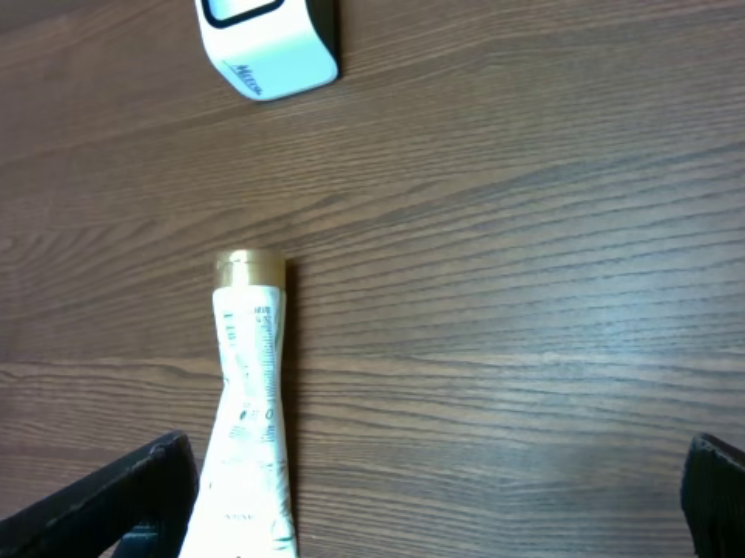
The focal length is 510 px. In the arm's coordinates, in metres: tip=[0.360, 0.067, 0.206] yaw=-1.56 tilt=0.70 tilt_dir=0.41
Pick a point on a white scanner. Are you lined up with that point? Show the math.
White scanner: pixel (270, 44)
Where the gripper would land, going straight down: (552, 409)
Gap right in the picture ~ -0.180 m
Gap up in the picture ~ 0.250 m
Picture right, in the arm's axes = (cos(yaw), sin(yaw)) = (cos(-1.56), sin(-1.56)) = (0.011, -1.000)
Picture up, in the arm's axes = (-sin(yaw), cos(yaw)) = (1.000, 0.011)
Move = gap right * picture right + gap up * picture up = -0.180 * (0.011, -1.000) + 0.250 * (1.000, 0.011) = (0.248, 0.183) m
New position = tip + move = (0.360, 0.067) + (0.248, 0.183) = (0.608, 0.250) m
Distance to move = sqrt(0.248**2 + 0.183**2) = 0.308 m
Lined up (within 0.02 m)? 0.308 >= 0.02, so no
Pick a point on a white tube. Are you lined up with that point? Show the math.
White tube: pixel (242, 513)
Where the gripper would land, going straight down: (552, 409)
Gap right in the picture ~ -0.187 m
Gap up in the picture ~ -0.065 m
Picture right, in the arm's axes = (cos(yaw), sin(yaw)) = (cos(-1.56), sin(-1.56)) = (0.011, -1.000)
Picture up, in the arm's axes = (-sin(yaw), cos(yaw)) = (1.000, 0.011)
Move = gap right * picture right + gap up * picture up = -0.187 * (0.011, -1.000) + (-0.065) * (1.000, 0.011) = (-0.067, 0.186) m
New position = tip + move = (0.360, 0.067) + (-0.067, 0.186) = (0.293, 0.253) m
Distance to move = sqrt((-0.067)**2 + 0.186**2) = 0.198 m
Lined up (within 0.02 m)? 0.198 >= 0.02, so no
